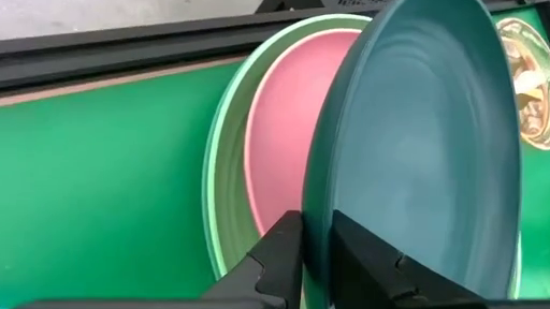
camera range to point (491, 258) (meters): 0.180
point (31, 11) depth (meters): 0.967
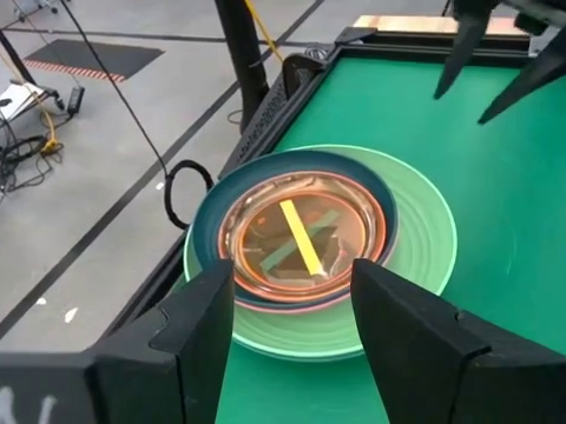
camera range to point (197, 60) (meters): 2.767
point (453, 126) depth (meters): 0.509
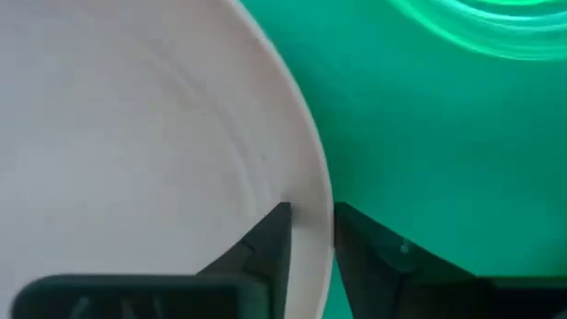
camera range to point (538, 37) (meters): 0.103
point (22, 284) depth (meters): 0.124
